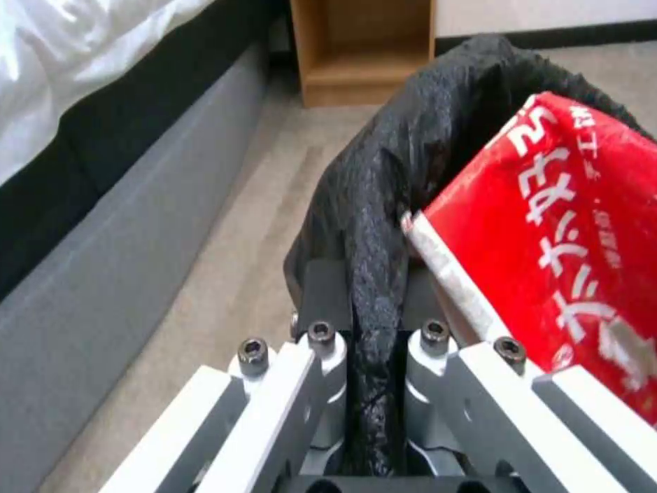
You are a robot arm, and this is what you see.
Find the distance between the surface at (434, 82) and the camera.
12.5 centimeters

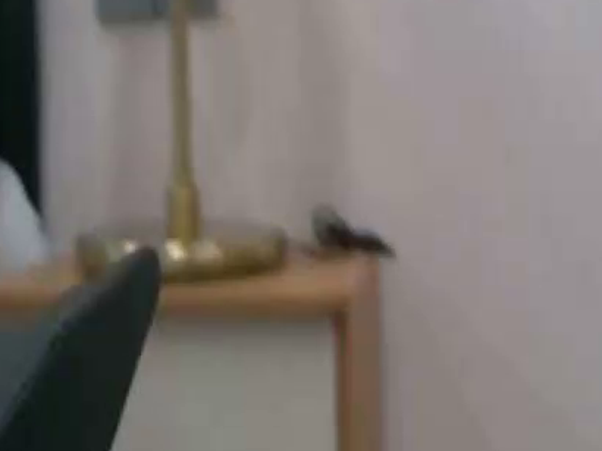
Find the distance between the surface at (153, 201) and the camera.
105.3 centimeters

